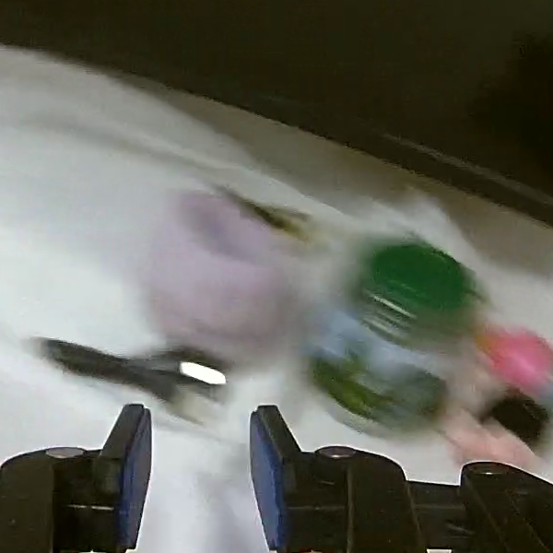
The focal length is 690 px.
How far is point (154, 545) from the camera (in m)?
0.263
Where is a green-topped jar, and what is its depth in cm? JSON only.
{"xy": [387, 352], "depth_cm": 31.7}
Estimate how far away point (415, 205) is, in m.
0.381
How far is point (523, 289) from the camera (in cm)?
46.0
